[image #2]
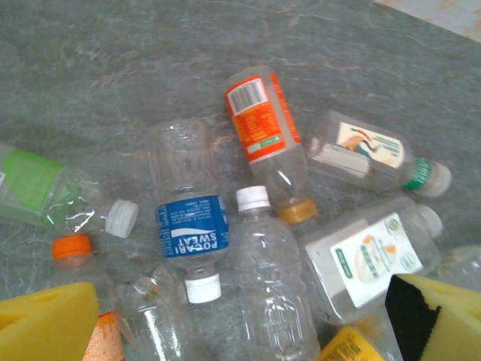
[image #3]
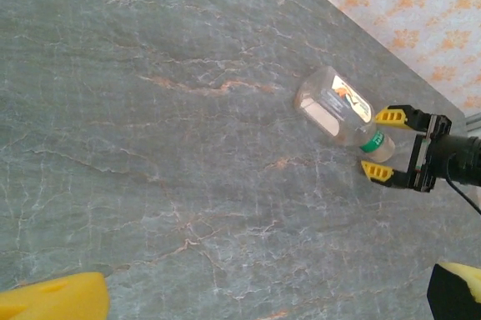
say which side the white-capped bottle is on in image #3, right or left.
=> Right.
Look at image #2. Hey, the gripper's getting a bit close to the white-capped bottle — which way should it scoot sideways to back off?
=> Left.
